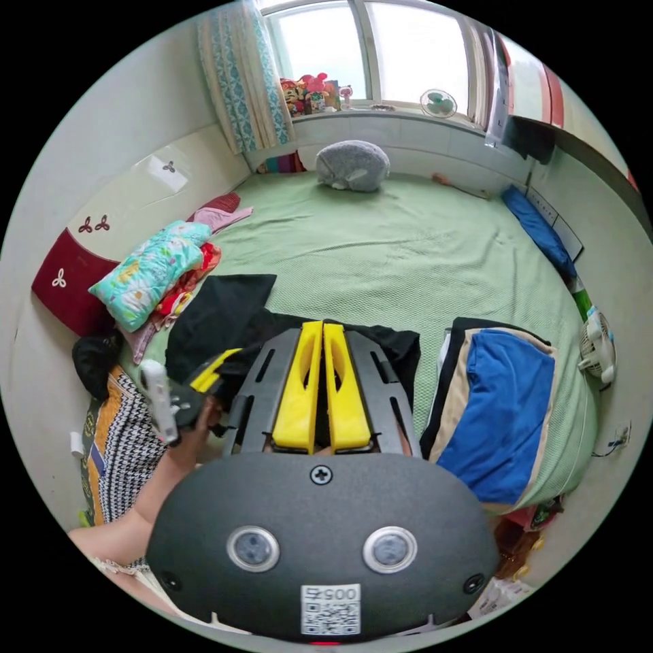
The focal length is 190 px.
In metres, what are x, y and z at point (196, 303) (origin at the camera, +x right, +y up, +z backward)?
(-0.383, 0.076, -0.470)

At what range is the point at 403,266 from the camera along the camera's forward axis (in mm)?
495

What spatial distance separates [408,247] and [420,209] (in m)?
0.316

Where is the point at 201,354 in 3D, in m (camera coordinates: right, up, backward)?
(-0.318, -0.060, -0.410)

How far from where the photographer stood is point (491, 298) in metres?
0.405

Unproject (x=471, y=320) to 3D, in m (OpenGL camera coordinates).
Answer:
(0.293, 0.019, -0.323)

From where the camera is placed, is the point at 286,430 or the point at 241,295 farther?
the point at 241,295

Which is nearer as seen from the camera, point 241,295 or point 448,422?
point 448,422

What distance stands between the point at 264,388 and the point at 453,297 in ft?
1.658

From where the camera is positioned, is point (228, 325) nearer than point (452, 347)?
No

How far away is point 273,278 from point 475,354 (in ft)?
1.598

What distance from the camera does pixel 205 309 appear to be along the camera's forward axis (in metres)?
0.461

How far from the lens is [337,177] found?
748 millimetres

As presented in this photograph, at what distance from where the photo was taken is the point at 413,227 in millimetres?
598

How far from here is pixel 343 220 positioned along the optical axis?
656mm

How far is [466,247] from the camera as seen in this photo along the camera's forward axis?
20.29 inches

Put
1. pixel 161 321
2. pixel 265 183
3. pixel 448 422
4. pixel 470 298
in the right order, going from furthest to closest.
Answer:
pixel 265 183 → pixel 161 321 → pixel 470 298 → pixel 448 422

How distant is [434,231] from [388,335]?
48.9 centimetres

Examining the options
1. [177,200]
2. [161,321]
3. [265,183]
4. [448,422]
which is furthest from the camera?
[265,183]

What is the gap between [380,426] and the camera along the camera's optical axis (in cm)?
6.2

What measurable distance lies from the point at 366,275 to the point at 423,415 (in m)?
0.368

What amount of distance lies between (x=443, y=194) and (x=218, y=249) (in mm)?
1112

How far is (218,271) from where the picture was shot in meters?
0.602
